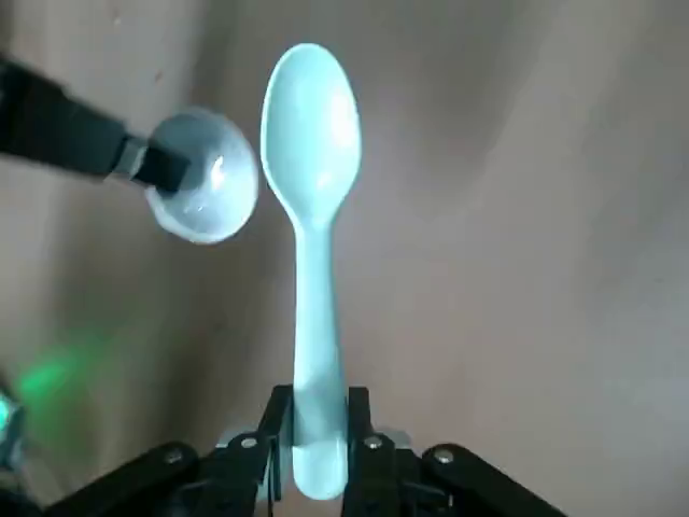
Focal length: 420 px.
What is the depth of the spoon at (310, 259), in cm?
13.8
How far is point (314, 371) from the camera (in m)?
0.133
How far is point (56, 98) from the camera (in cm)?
21.8
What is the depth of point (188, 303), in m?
0.488
